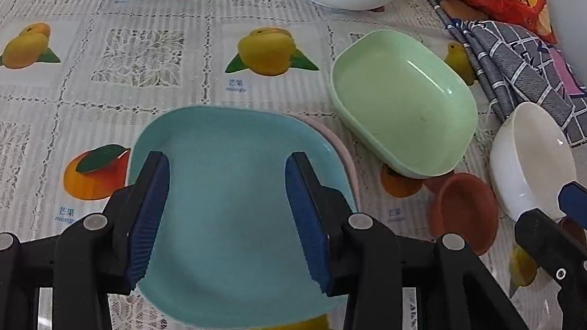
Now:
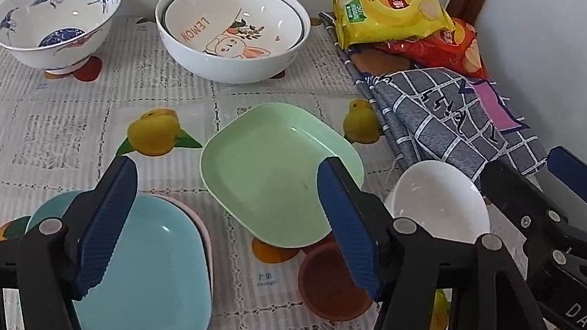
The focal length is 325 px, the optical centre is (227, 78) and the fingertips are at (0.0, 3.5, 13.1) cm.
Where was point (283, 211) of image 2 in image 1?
[411, 141]
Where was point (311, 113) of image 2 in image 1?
[423, 46]
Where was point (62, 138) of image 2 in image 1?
[155, 53]
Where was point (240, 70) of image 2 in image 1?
out of view
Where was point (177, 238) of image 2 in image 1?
[316, 163]
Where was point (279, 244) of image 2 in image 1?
[413, 173]
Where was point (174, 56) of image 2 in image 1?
out of view
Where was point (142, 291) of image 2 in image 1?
[272, 231]
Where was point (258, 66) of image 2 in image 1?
out of view
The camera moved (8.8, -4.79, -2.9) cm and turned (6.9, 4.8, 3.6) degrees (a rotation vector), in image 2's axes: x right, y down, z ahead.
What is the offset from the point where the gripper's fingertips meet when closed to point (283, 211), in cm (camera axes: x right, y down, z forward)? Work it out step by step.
Match in image 1: (411, 141)
Lens distortion: too large to triangulate
Depth by eye ~ 28.3 cm
Right of the camera ~ 5.2 cm
Down from the camera ~ 12.4 cm
From the fingertips = (right, down, depth) - fingertips = (5.2, 12.4, 28.3) - (0.0, 3.5, 13.1) = (5.2, 8.9, 15.2) cm
Between the fingers? no
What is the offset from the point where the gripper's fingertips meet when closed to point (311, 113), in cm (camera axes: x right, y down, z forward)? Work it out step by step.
Match in image 1: (423, 46)
Lens distortion: too large to triangulate
Depth by eye ~ 37.0 cm
Right of the camera ~ 9.8 cm
Down from the camera ~ 4.0 cm
From the fingertips = (right, down, depth) - fingertips = (9.8, 4.0, 37.0) - (0.0, 3.5, 13.1) = (9.8, 0.5, 23.9) cm
Between the fingers? no
